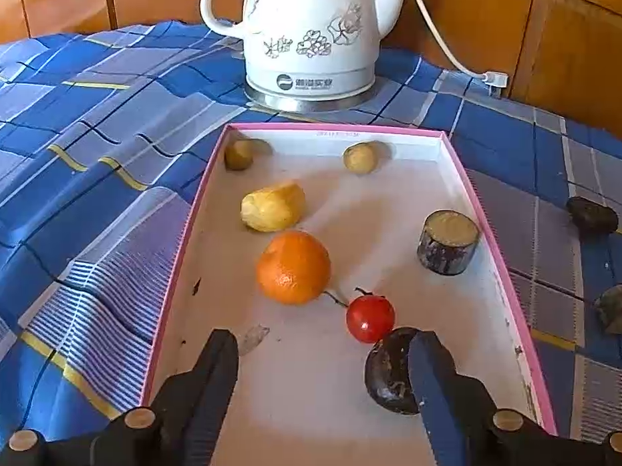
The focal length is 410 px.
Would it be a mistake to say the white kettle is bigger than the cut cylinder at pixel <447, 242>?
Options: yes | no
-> no
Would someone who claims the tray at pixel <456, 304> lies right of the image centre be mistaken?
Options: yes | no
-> no
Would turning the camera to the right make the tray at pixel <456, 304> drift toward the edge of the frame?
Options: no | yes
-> no
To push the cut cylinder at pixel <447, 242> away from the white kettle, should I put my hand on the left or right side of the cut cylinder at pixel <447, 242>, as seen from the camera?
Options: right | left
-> left
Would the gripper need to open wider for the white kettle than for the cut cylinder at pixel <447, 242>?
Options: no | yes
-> yes
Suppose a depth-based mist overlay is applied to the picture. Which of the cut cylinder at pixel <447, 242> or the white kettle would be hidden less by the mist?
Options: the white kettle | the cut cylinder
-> the cut cylinder
